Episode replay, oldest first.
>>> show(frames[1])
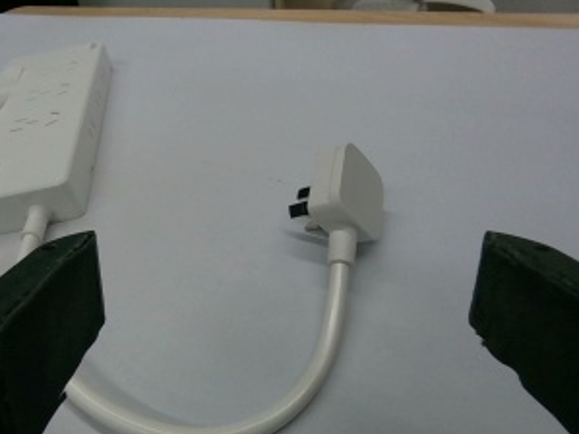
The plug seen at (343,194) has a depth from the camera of 6.9 in.
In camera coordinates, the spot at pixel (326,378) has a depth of 5.9 in.
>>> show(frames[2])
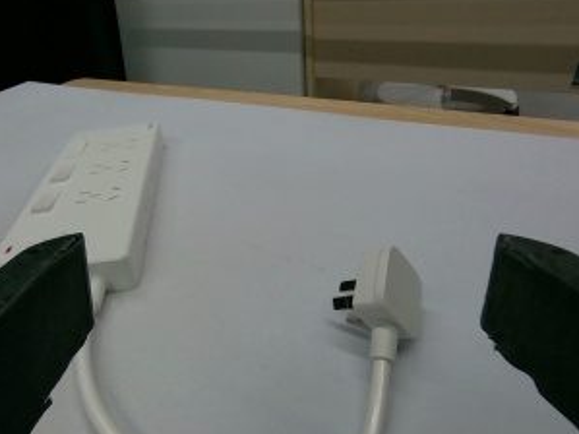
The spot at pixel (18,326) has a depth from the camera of 2.5 in.
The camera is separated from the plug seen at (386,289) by 7.5 in.
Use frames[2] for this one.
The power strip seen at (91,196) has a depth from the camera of 11.4 in.
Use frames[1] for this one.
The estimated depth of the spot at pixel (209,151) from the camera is 10.3 in.
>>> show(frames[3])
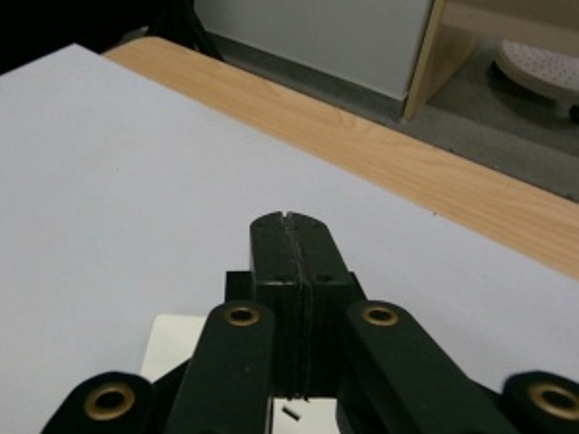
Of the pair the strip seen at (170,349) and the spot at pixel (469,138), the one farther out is the spot at pixel (469,138).
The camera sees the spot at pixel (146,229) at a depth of 10.3 in.
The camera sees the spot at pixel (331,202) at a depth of 11.3 in.
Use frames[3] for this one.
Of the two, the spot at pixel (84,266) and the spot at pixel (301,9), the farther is the spot at pixel (301,9).
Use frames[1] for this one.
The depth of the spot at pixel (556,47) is 13.0 in.
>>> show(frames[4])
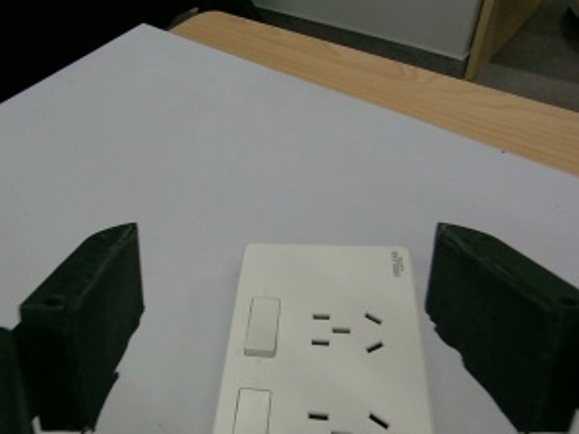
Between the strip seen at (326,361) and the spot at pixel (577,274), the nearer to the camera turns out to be the strip seen at (326,361).
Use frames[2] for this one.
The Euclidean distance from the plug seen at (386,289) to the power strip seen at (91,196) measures 8.4 in.
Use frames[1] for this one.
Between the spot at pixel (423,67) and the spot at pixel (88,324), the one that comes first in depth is the spot at pixel (88,324).
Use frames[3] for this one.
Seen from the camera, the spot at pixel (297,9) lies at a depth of 56.6 in.
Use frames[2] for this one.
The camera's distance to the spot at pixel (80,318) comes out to 3.2 in.
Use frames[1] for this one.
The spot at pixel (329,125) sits 10.8 in from the camera.
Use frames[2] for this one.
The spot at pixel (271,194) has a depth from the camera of 12.9 in.
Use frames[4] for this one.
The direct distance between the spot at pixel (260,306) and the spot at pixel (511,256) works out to 5.1 in.
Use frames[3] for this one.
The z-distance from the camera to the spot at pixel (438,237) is 10.7 in.
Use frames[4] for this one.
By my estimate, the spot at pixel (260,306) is 7.9 in from the camera.
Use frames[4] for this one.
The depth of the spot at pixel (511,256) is 3.5 in.
